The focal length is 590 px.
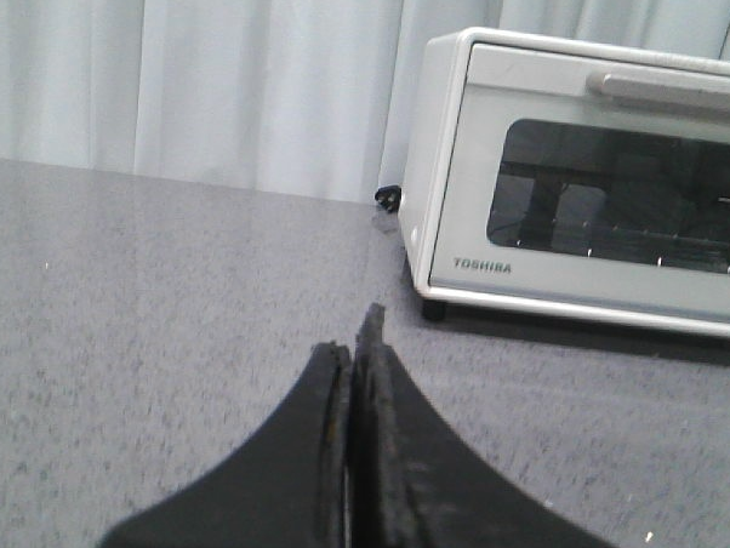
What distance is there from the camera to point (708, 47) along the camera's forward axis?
741 mm

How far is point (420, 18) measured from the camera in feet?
2.36

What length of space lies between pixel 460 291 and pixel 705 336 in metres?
0.17

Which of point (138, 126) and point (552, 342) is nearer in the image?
point (552, 342)

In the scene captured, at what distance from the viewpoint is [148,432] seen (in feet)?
0.94

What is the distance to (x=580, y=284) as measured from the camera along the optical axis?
16.67 inches

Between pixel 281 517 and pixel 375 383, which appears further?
pixel 375 383

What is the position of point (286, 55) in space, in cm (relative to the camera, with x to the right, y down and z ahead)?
(-9.7, -27.1, 73.0)

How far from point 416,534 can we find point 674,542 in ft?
0.84

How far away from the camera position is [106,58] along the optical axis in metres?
0.72

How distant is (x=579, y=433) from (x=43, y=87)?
72.2 cm

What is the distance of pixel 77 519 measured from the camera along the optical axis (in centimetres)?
23.2

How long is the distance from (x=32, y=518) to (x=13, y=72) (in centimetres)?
66.9

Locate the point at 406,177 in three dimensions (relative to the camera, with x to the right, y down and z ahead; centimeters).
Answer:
(4.0, -9.2, 56.4)

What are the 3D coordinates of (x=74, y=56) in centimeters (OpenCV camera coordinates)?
(-35.3, -26.5, 71.7)

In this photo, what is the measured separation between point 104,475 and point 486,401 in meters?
0.21

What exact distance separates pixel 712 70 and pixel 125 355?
1.286 feet

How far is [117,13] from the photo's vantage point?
0.70 metres

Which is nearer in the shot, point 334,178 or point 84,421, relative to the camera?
point 84,421

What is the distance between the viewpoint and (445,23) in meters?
0.72

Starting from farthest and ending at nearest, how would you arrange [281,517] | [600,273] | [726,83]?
[600,273], [726,83], [281,517]

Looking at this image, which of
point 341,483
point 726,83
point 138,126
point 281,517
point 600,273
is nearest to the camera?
point 281,517

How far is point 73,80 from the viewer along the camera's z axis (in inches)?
28.63
